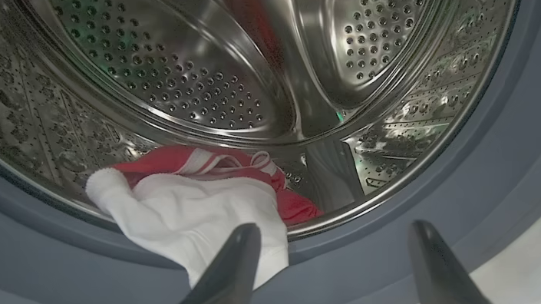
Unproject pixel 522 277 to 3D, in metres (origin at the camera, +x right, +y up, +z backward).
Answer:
(0.131, -0.065, -0.170)

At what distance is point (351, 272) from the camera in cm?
21.7

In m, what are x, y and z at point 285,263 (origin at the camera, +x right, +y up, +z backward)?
(0.010, -0.071, -0.233)

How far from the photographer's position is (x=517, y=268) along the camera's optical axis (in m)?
0.171

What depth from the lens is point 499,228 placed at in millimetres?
177

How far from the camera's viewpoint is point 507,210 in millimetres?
176

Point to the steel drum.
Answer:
(187, 80)

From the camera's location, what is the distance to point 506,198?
17.8 centimetres

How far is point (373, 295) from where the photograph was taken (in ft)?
0.653

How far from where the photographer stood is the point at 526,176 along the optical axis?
0.171 m

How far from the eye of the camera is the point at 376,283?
0.205 metres
